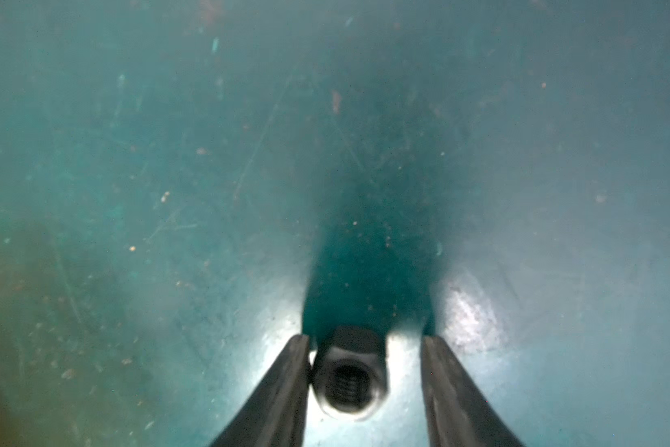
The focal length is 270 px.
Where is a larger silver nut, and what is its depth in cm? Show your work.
Location: (349, 366)
Endpoints: (312, 373), (387, 373)
Size in pixels = 387 - 312 = 75 px
Physical size ≈ 2.4 cm
Depth = focal length × physical size / size in pixels = 270 × 2.4 / 75 = 8.6 cm
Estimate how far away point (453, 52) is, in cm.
7.9
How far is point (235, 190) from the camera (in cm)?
9.0
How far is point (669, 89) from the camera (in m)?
0.08
